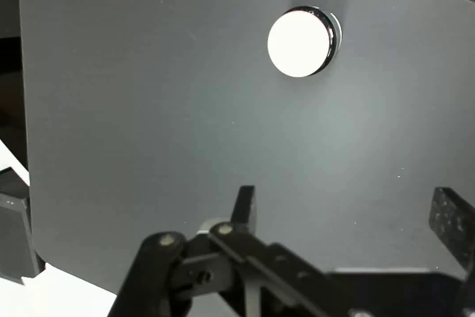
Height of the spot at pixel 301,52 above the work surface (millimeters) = 116
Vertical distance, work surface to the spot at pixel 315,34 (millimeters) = 116
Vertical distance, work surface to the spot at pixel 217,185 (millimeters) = 0
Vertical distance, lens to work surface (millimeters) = 416
